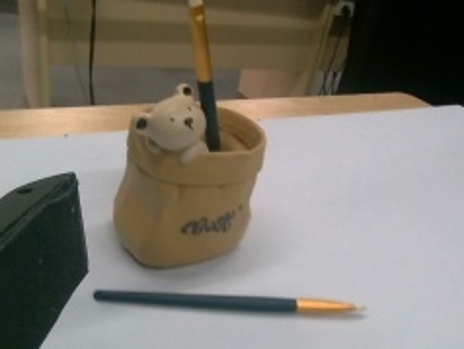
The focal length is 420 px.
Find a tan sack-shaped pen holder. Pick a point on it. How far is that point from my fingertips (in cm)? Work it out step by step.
Where the fingertips would meet: pixel (286, 190), depth ~ 11.2 cm
Tan sack-shaped pen holder: pixel (188, 193), depth ~ 22.3 cm
Ahead = object depth - fingertip depth = 22.3 - 11.2 = 11.1 cm
Right of the fingertips ~ -4.2 cm
Down from the fingertips ~ 0.4 cm
Distance = sqrt(ahead**2 + right**2 + down**2) = sqrt(11.1**2 + (-4.2)**2 + 0.4**2) = 11.9 cm
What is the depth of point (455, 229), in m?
0.35
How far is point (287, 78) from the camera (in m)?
2.11
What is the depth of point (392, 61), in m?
1.46
